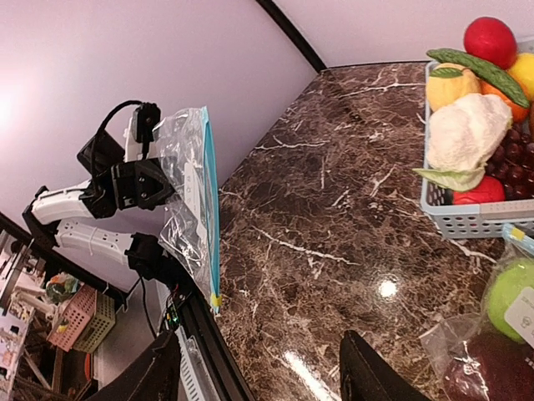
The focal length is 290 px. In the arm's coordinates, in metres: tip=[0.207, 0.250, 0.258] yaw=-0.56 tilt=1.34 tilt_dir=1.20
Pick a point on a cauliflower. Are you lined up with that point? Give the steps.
Cauliflower: at (470, 127)
Going straight down, the gripper lands at: (414, 388)
Offset right in the picture ≈ 0.157 m
Offset up in the picture ≈ 0.169 m
Picture right, in the arm's axes = (cos(yaw), sin(yaw)) = (cos(-0.56), sin(-0.56)) = (0.847, -0.531)
Picture up, in the arm's axes = (-sin(yaw), cos(yaw)) = (0.531, 0.847)
Move = offset right × picture right + offset up × picture up = 0.157 × (0.847, -0.531) + 0.169 × (0.531, 0.847) = (0.223, 0.060) m
Goal = tip + move = (0.207, 0.250) + (0.223, 0.060) = (0.430, 0.310) m
Distance to move = √(0.223² + 0.060²) = 0.231 m
Lined up (within 0.02 m)? 0.231 ≥ 0.02, so no
